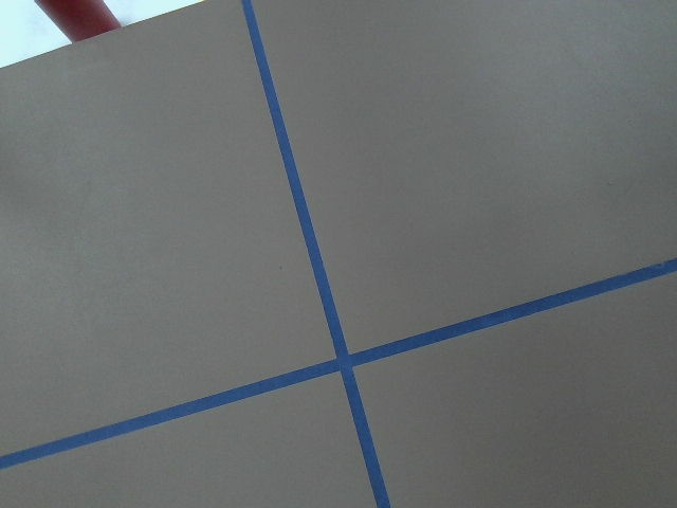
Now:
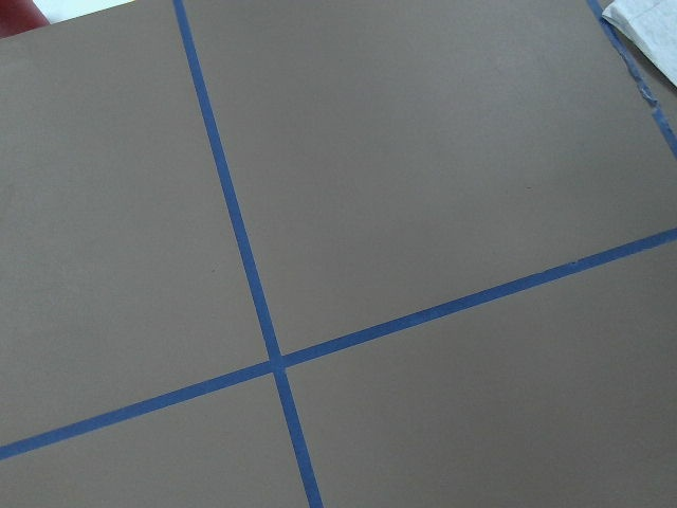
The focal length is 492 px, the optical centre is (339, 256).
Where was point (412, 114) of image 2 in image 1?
[483, 109]
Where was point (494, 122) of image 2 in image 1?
[572, 115]
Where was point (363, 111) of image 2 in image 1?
[432, 106]
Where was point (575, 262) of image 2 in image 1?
[661, 264]
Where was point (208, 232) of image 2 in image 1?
[277, 229]
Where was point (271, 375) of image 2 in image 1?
[338, 373]
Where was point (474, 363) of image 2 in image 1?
[550, 368]
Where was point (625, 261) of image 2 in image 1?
out of view
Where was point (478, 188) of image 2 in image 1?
[555, 185]
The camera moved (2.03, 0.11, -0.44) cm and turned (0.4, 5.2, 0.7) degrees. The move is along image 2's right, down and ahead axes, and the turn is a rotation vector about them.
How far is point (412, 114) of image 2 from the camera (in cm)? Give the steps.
Match in image 1: (483, 109)
Lens distortion: small
Corrected for the turn = (483, 109) rotated by (-0.4, -5.2, -0.7) degrees = (434, 114)
Shift in x = 434 − 412 = 22 px
Pixels from centre = 434 − 339 = 95 px
Depth = (focal length × move right − pixels from centre × move ahead) / shift = (492 × 2.03 − 95 × (-0.44)) / 22 = (998.76 − (-41.8)) / 22 = 1040.56 / 22 = 47.3 cm
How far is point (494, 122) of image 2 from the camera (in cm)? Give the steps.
Match in image 1: (572, 115)
Lens distortion: small
Corrected for the turn = (572, 115) rotated by (-0.4, -5.2, -0.7) degrees = (517, 121)
Shift in x = 517 − 494 = 23 px
Pixels from centre = 517 − 339 = 178 px
Depth = (focal length × move right − pixels from centre × move ahead) / shift = (492 × 2.03 − 178 × (-0.44)) / 23 = (998.76 − (-78.32)) / 23 = 1077.08 / 23 = 46.8 cm
